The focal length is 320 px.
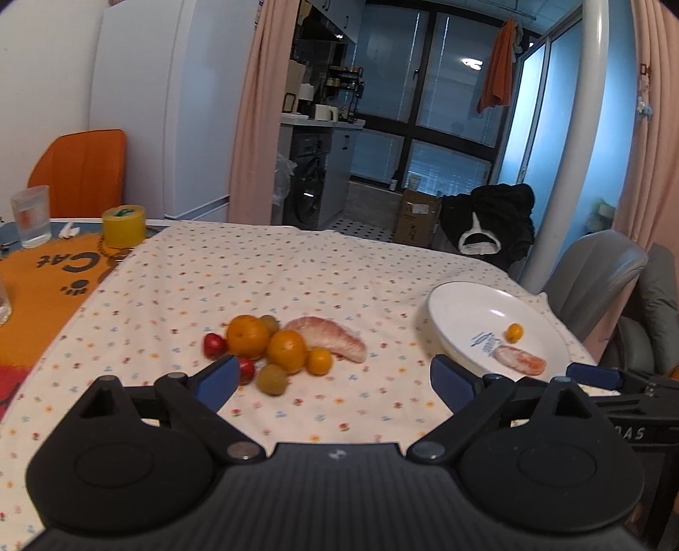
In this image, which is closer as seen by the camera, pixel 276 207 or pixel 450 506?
pixel 450 506

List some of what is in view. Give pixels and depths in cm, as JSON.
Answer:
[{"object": "yellow tape roll", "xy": [123, 226], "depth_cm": 41.0}, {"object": "white plate", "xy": [449, 305], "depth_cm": 40.2}, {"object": "peeled pomelo wedge", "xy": [331, 337], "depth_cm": 31.8}, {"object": "grey chair", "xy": [594, 275], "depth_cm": 90.5}, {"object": "kumquat", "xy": [319, 360], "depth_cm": 28.2}, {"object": "orange chair", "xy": [81, 169], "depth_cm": 77.3}]

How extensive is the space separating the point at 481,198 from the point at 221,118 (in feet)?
3.539

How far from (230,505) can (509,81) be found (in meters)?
2.319

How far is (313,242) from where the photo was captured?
1.732 feet

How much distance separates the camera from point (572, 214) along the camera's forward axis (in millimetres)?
1050

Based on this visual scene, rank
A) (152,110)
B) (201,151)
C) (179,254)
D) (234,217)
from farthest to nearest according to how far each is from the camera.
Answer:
(234,217) > (201,151) > (152,110) > (179,254)

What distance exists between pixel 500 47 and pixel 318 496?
244.7cm

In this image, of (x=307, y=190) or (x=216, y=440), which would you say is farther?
(x=307, y=190)

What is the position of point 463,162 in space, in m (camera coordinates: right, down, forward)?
(1.131, -1.089, 2.529)

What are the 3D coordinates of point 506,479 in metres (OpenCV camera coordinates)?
(0.032, 0.038, 0.045)

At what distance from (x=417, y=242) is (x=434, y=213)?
0.280m

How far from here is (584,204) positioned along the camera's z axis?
1025mm

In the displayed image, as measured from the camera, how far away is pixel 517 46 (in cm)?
149.1

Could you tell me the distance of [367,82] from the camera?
2.488 metres

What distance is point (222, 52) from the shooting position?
80.4cm

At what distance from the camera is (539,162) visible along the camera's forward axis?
1.460 meters

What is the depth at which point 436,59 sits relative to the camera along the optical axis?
2.167m
